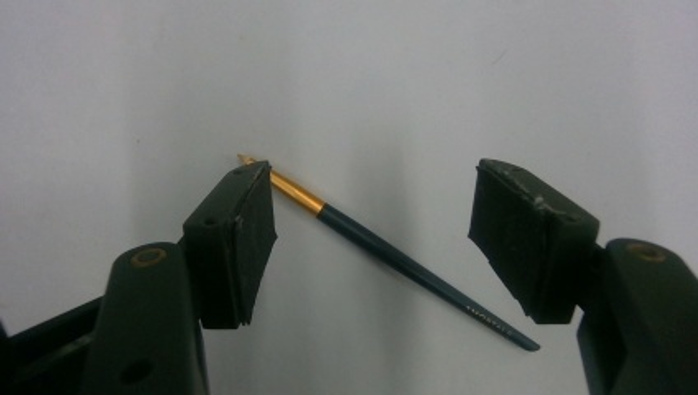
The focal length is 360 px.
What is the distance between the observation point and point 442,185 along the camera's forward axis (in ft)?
0.511

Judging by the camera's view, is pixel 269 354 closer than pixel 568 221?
No

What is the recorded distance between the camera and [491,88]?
161 mm

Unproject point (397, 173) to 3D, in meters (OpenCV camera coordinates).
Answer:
(0.021, -0.010, 0.155)

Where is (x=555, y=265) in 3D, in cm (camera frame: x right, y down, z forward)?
(4.3, 1.4, 7.5)

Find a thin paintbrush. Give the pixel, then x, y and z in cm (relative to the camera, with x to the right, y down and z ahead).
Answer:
[387, 247], at (1.6, 2.1, 15.0)

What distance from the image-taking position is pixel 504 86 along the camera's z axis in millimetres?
161

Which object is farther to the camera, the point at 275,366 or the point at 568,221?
the point at 275,366

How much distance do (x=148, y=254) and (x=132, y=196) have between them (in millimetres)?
86

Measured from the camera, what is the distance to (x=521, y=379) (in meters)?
0.153

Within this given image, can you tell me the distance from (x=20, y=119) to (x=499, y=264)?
0.184 m

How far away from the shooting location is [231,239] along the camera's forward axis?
0.243 feet

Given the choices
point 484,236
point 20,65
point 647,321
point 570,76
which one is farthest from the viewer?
point 570,76

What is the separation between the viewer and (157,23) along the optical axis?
0.489 feet

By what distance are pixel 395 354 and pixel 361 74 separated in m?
0.120

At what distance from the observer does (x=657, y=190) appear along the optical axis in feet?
0.542

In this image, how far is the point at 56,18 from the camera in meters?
0.146

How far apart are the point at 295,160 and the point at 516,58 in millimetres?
111
